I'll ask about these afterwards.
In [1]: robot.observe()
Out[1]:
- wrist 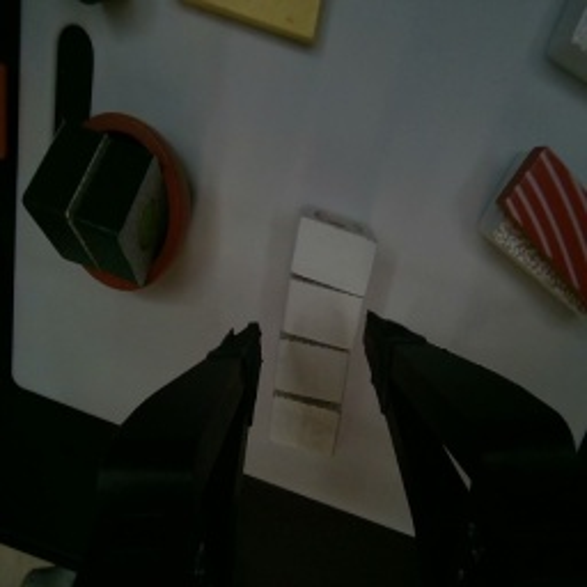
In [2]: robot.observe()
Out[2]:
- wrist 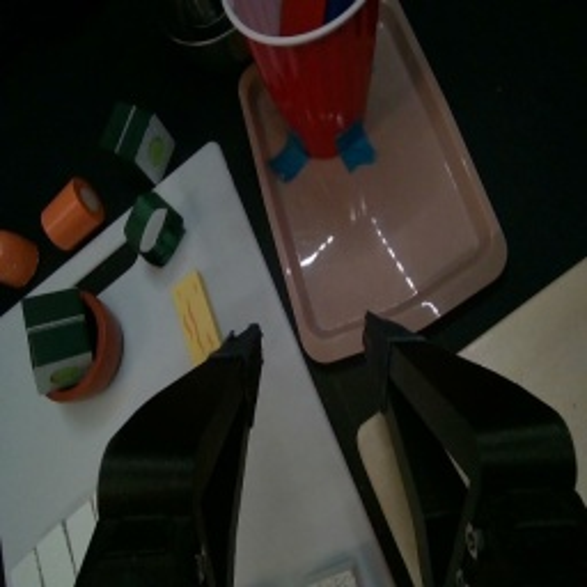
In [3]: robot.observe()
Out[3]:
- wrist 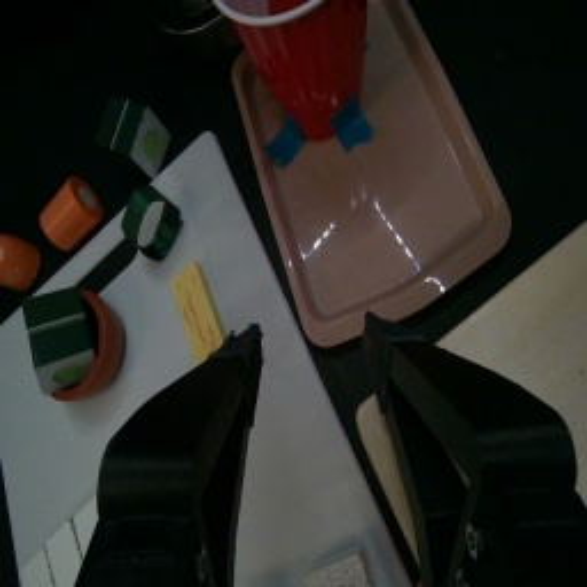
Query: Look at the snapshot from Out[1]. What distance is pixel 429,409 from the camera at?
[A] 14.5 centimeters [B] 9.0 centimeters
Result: [B]
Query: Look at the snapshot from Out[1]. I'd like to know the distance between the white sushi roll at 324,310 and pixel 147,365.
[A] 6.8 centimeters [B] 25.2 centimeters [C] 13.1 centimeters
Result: [C]
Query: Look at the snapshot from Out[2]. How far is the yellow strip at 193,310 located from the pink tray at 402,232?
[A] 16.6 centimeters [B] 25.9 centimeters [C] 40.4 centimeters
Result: [A]
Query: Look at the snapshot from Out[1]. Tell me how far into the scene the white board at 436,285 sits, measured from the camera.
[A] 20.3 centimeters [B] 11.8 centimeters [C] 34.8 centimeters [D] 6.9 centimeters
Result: [A]
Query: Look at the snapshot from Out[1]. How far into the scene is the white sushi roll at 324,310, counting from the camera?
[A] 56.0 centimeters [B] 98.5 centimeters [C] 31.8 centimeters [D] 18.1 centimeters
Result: [D]
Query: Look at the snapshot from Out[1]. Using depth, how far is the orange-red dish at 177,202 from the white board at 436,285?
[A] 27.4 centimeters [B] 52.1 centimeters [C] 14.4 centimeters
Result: [C]
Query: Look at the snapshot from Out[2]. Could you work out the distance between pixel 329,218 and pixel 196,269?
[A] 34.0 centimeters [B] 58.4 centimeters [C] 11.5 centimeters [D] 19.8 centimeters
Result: [C]
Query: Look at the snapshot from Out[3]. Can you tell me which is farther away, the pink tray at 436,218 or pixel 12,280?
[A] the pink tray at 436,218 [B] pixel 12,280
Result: [B]
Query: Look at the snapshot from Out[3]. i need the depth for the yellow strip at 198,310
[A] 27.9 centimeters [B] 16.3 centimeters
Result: [A]
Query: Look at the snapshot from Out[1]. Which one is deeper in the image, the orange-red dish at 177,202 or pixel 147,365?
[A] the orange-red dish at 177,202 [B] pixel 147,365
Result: [B]
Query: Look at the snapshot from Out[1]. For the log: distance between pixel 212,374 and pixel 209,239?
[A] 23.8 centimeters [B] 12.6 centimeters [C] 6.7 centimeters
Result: [B]
